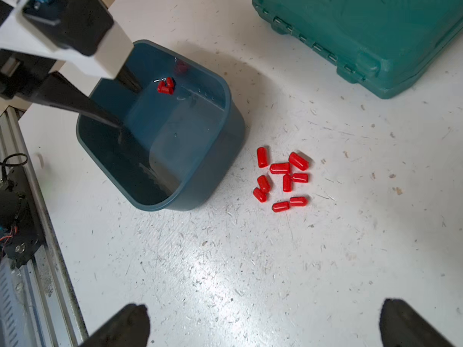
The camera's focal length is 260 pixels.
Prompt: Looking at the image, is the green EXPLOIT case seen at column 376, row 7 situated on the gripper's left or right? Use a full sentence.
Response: Aligning the TCP with the green EXPLOIT case seen at column 376, row 7 requires a shift to the right.

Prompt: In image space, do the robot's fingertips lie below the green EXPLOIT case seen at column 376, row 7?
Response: Yes.

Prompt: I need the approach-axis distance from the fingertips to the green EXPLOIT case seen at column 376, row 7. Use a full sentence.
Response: The approach-axis offset between the TCP and the green EXPLOIT case seen at column 376, row 7 is 0.224 m.

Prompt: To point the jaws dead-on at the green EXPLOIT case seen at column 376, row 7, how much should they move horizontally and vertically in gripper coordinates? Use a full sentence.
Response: In gripper coordinates, pointing the fingers straight at the green EXPLOIT case seen at column 376, row 7 calls for a shift of 0.110 m to the right and 0.111 m up.

